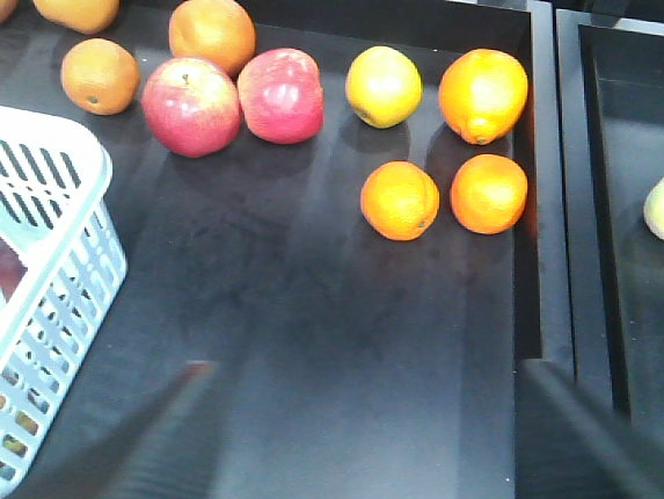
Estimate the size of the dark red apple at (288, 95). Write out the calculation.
True size ~ 8.1 cm
Endpoints: (241, 104), (321, 89)
Apparent size = sqrt((321 - 241)**2 + (104 - 89)**2) = 81 px
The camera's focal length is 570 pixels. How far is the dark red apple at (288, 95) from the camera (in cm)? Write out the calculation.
Distance from the camera = focal length * true size / apparent size = 570 * 8.1 / 81 = 57.0 cm
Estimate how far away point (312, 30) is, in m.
0.737
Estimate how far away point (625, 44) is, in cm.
68.7
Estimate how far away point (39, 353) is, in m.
0.405
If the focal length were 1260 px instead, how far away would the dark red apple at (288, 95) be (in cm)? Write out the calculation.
Distance from the camera = focal length * true size / apparent size = 1260 * 8.1 / 81 = 126.0 cm
